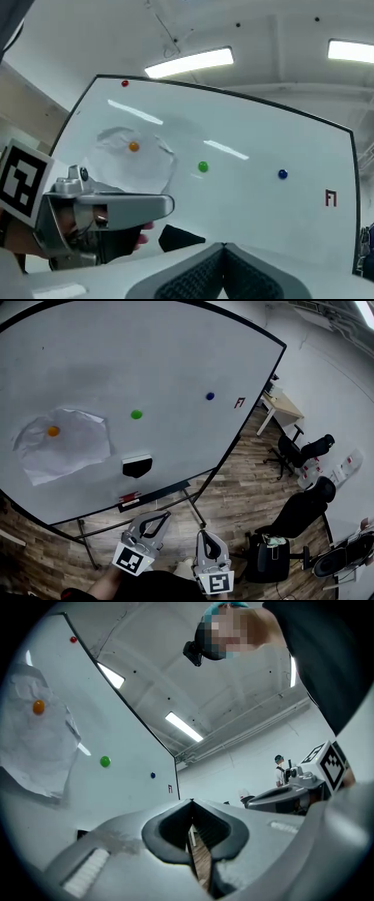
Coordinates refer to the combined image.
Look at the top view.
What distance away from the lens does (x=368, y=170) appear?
219.5 centimetres

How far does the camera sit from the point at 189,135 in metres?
0.515

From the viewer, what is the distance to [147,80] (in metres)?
0.656

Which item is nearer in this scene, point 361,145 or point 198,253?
point 198,253

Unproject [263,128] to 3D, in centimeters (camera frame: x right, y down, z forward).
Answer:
(26.0, -8.1, 49.6)

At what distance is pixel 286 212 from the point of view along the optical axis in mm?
366

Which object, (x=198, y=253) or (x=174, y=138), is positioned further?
(x=174, y=138)

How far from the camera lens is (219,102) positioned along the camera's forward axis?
56.2 cm

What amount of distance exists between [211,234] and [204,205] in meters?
0.082

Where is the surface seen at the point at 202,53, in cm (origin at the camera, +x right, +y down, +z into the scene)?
(12.8, -104.9, 159.6)

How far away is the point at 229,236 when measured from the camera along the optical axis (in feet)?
1.198

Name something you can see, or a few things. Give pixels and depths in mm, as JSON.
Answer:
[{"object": "red magnet", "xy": [124, 84], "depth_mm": 660}]

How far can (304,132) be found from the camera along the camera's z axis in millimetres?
471

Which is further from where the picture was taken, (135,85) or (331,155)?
(135,85)

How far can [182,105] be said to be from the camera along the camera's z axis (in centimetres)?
57.3

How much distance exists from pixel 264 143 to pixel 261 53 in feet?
7.294

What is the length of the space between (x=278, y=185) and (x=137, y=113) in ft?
1.776

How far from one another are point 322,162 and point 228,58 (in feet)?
4.964
